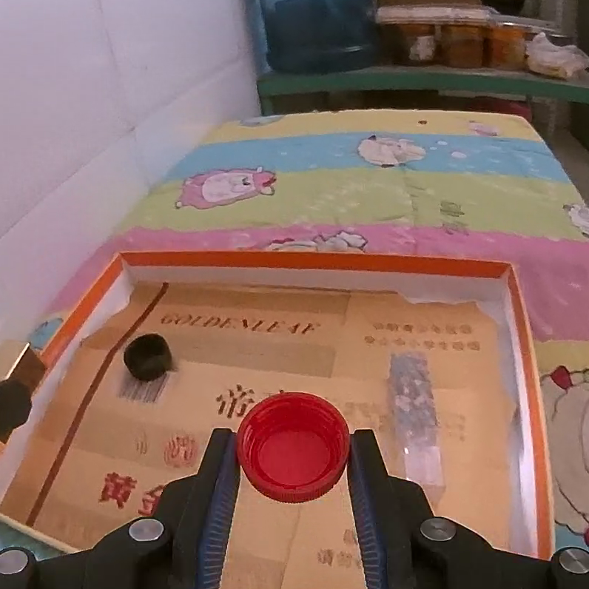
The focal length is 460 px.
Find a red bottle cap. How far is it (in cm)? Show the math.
Pixel: (294, 439)
Endpoints: (293, 392), (293, 502)
Span in pixels = 502 - 392 = 110 px
Actual span: about 3.0 cm
Distance = focal length * actual span / span in pixels = 460 * 3.0 / 110 = 12.5 cm
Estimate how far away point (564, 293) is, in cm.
29.6
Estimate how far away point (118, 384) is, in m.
0.273
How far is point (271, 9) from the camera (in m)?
0.829
